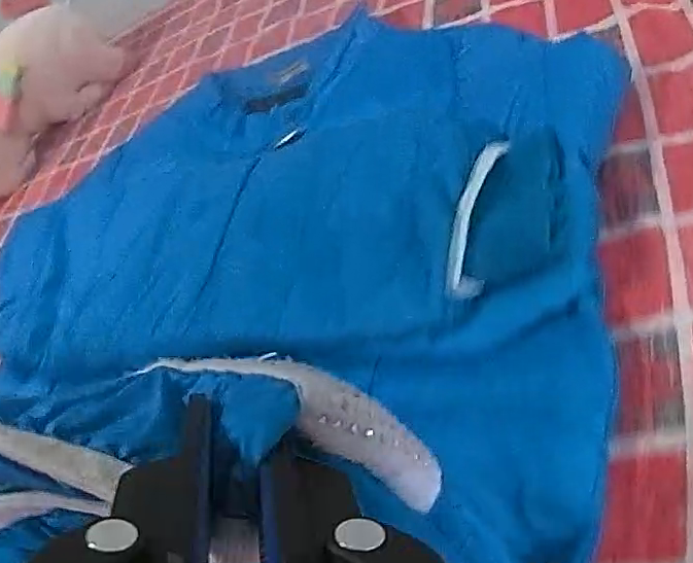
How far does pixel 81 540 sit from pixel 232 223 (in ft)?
1.05

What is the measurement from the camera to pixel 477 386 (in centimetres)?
26.8

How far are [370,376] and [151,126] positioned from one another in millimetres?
361

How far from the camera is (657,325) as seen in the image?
256 millimetres

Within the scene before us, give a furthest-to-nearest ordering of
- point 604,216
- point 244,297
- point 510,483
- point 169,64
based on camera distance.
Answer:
point 169,64 > point 244,297 > point 604,216 > point 510,483

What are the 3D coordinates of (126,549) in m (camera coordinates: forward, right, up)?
(0.075, -0.028, -0.036)

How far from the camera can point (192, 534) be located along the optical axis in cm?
8.4

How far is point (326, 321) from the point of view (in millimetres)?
311

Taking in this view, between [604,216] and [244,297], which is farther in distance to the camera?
[244,297]

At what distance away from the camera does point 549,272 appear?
0.881ft

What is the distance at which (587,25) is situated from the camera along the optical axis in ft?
1.21

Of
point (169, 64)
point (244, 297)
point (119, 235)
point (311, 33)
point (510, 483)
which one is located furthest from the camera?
point (169, 64)

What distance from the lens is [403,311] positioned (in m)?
0.29

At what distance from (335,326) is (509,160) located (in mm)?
116

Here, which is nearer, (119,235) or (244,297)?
(244,297)

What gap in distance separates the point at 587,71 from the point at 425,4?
0.713 ft

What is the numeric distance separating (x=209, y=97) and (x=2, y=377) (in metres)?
0.29

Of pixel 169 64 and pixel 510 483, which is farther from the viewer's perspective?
pixel 169 64

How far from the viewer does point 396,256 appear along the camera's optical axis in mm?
306

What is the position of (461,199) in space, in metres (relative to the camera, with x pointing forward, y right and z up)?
(0.291, 0.054, 0.037)

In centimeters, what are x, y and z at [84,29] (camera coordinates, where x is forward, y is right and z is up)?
(72.0, -32.9, 32.7)

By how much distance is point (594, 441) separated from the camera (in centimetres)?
23.2

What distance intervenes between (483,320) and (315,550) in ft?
0.67
